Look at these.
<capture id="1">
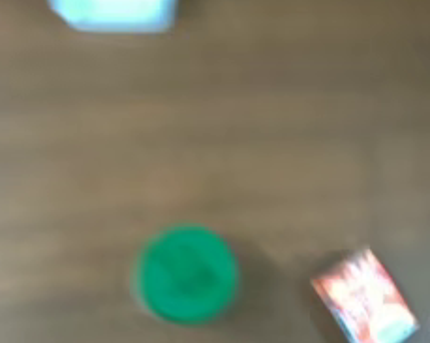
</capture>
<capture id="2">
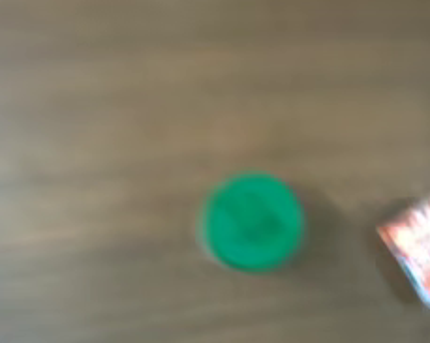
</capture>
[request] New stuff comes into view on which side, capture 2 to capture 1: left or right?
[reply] Right.
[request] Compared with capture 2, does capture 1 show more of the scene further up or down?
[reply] Up.
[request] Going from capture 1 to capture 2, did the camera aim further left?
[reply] Yes.
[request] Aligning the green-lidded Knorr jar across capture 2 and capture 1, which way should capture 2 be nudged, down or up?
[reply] Down.
